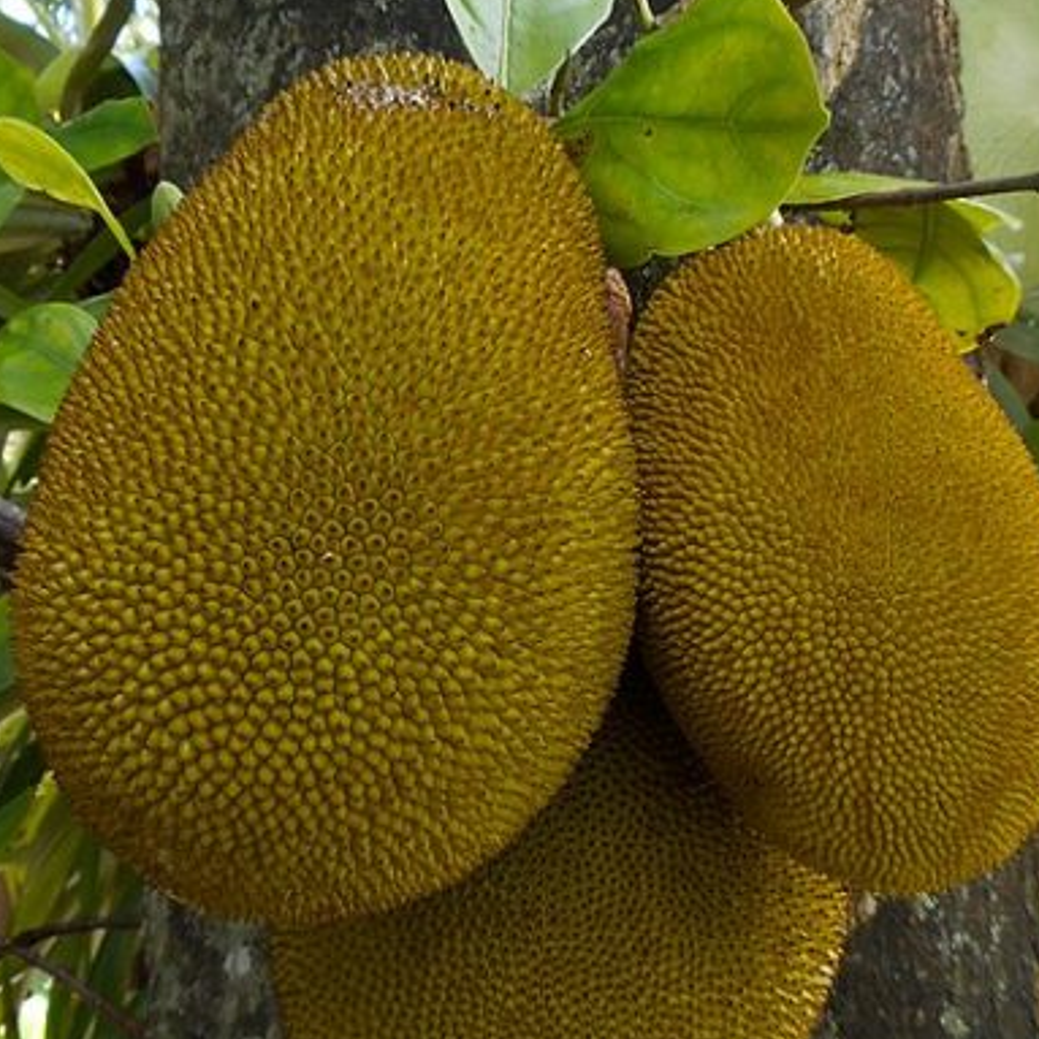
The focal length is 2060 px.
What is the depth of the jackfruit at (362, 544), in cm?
37.0
